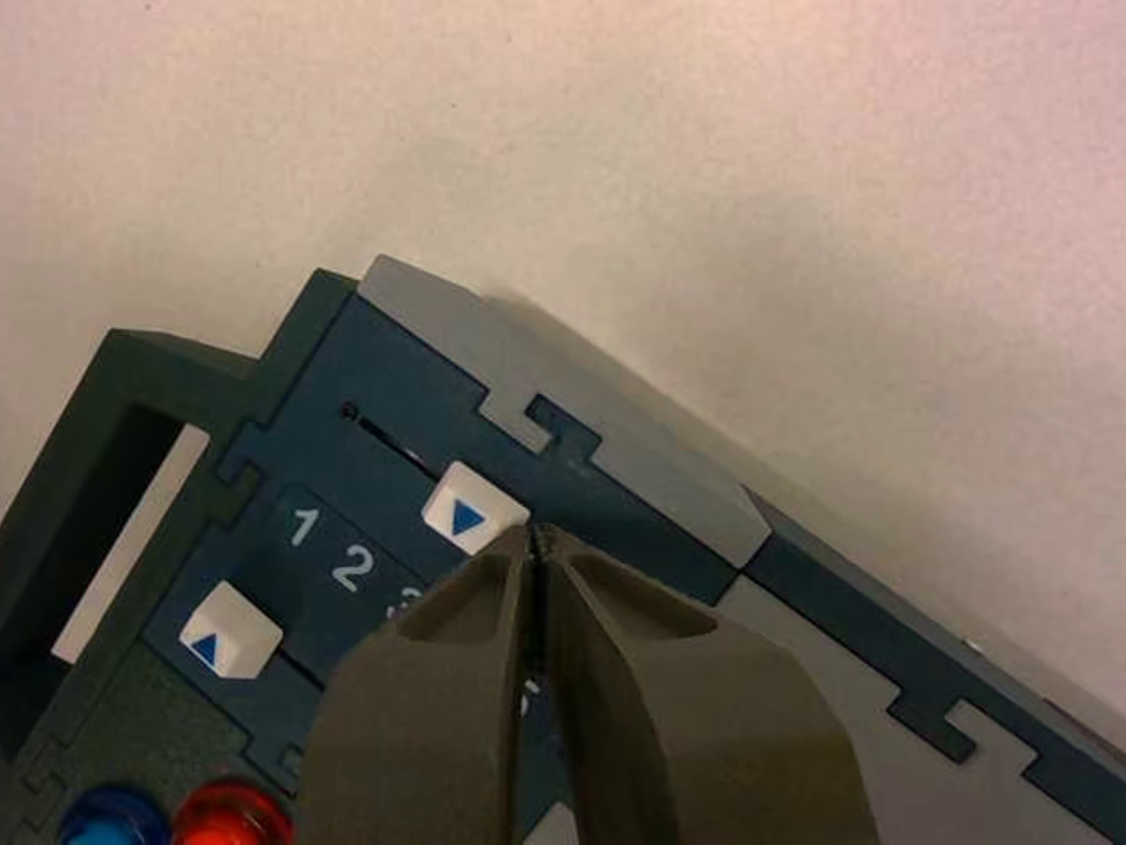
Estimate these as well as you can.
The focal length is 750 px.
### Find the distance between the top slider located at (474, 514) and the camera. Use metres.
It's about 0.157 metres away.

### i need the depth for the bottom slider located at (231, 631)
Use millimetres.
I'd estimate 160 millimetres.

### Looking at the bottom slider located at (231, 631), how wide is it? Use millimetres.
Roughly 20 millimetres.

